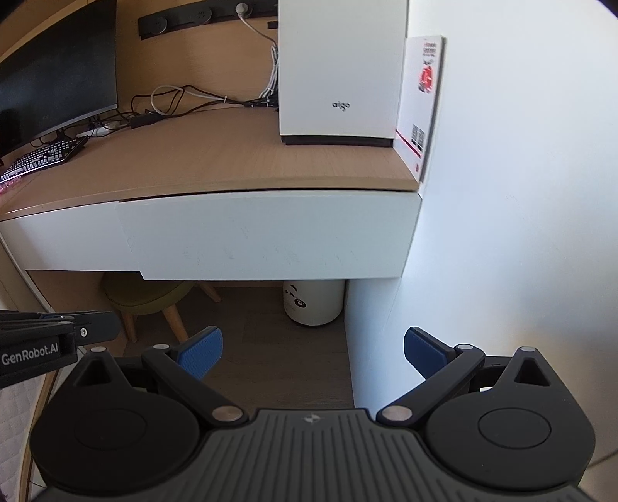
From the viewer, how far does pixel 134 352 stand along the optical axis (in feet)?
3.477

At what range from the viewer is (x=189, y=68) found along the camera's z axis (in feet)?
2.388

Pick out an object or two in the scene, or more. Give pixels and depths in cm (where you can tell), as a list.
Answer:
- white bin (314,303): 106.2 cm
- desk (216,162)
- white computer case (340,73): 43.5 cm

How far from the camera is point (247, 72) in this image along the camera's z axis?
0.765 m

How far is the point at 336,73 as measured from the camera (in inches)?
17.09

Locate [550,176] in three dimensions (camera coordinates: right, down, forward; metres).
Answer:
(0.180, -0.069, 0.154)

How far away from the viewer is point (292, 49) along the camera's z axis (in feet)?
1.320

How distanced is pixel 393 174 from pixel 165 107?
812mm

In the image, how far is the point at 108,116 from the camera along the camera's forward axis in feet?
2.493

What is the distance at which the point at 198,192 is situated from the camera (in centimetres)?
43.0

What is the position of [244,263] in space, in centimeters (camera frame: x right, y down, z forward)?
(-11.2, -1.1, 51.3)

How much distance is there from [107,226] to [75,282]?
0.522 metres

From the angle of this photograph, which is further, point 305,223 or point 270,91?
point 270,91

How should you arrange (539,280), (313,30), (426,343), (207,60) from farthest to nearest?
(207,60) > (313,30) > (539,280) > (426,343)

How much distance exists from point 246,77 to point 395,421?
985mm

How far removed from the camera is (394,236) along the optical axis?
0.481 m

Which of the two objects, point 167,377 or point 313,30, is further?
point 313,30

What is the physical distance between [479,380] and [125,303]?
1.001 m
